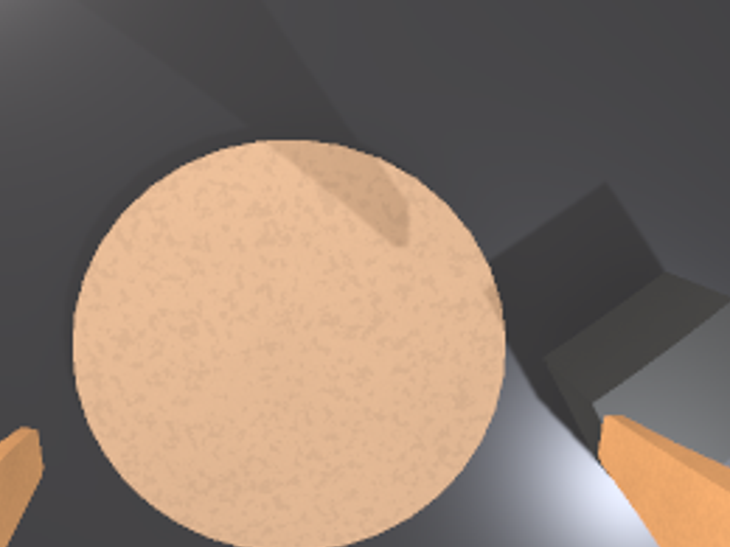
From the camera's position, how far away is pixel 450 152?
144mm

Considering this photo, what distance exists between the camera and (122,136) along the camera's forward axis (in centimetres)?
13.6

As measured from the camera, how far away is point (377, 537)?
160 mm

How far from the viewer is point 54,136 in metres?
0.135

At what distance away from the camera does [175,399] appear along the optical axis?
0.473 ft

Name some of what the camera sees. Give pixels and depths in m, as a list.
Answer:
- coaster (287, 346): 0.144 m
- block (666, 371): 0.127 m

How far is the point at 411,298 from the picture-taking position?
145 millimetres

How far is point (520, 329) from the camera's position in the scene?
15.3cm

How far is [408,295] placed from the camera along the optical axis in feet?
0.476
